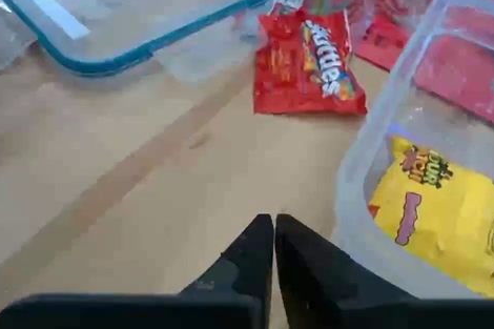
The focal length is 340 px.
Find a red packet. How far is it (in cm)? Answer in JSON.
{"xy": [305, 79], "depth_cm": 22.0}
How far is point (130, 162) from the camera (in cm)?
18.2
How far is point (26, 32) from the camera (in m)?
0.218
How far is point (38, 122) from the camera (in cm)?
18.6
